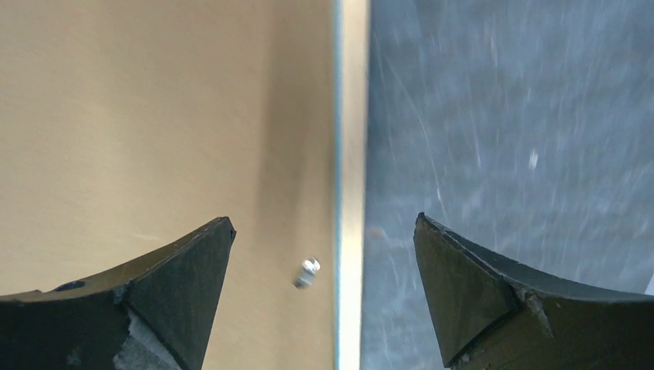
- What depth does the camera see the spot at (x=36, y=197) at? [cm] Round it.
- Around 18 centimetres
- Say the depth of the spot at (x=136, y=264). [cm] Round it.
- Around 9 centimetres
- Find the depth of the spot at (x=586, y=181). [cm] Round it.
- Around 24 centimetres
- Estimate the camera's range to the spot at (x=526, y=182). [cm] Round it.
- Around 23 centimetres
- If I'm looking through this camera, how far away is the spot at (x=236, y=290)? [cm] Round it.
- Around 22 centimetres
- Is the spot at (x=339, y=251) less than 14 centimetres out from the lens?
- Nope
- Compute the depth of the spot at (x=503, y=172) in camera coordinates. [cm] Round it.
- Around 23 centimetres
